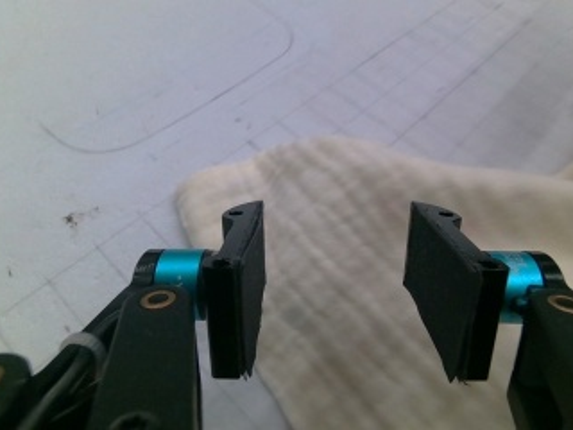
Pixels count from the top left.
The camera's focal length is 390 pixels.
Ranking the spot at (92,364) and the spot at (178,24) by distance from the camera, which comes out farther? Answer: spot at (178,24)
Depth reading at the spot at (376,138)? In cm, please. Leave out the unit. Answer: 19.3
In terms of depth, which comes first from the camera: the spot at (273,205) or the spot at (138,380)? Answer: spot at (138,380)
